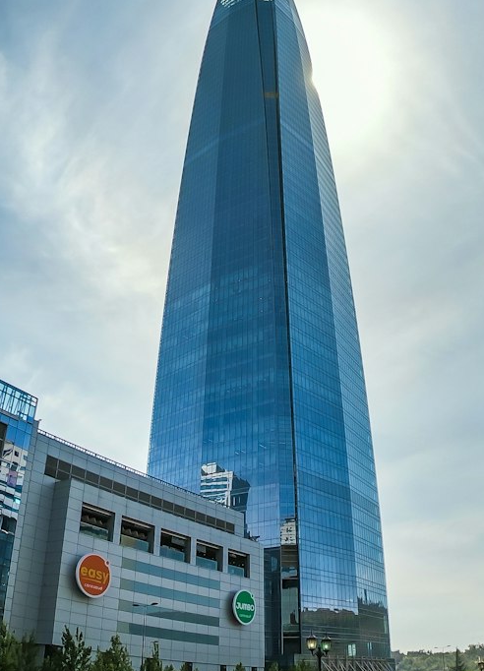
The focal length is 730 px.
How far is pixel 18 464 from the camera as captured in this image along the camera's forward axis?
7585 centimetres

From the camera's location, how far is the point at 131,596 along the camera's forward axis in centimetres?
8202

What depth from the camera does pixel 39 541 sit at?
249 ft

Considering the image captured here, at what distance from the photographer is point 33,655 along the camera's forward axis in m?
71.1

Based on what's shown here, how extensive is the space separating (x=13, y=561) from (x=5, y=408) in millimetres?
14589

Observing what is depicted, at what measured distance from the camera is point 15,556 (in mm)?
73304

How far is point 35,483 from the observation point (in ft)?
254

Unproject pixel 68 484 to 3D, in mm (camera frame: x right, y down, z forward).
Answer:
(-17599, 14461, 77827)

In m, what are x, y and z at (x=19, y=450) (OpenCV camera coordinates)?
(-22.39, 10.89, 76.67)

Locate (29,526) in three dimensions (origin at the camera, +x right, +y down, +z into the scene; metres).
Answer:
(-20.65, 17.89, 75.11)

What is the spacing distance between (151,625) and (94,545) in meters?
11.7

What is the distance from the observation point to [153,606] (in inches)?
3326

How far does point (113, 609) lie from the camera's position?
3117 inches

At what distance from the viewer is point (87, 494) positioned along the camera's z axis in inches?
3149
